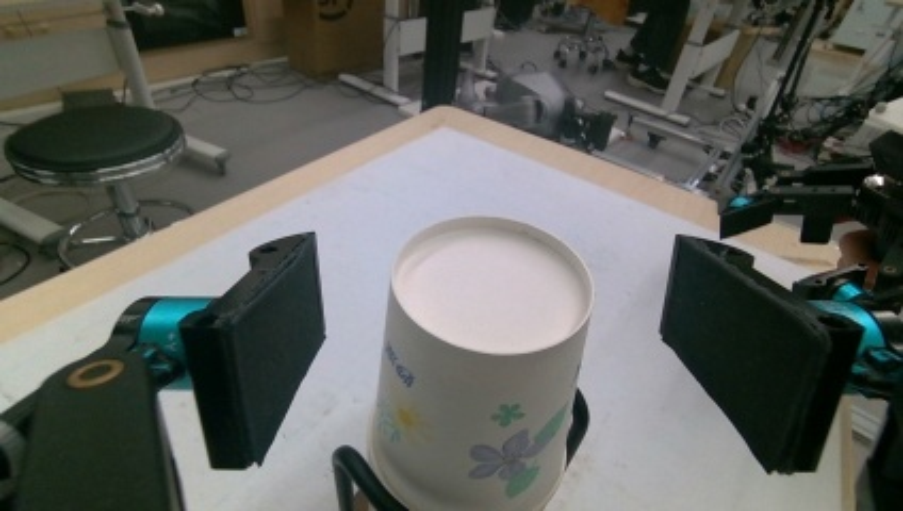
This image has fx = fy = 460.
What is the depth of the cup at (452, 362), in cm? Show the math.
Real size ≈ 5.4 cm
Edges: (383, 352), (577, 380)
Size in the image = √((577 - 383)² + (380 - 352)²) = 196 px
Depth = focal length · real size / size in the image = 460 · 5.4 / 196 = 12.7 cm
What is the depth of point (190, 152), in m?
1.668
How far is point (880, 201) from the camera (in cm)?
29.6
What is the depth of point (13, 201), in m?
1.415
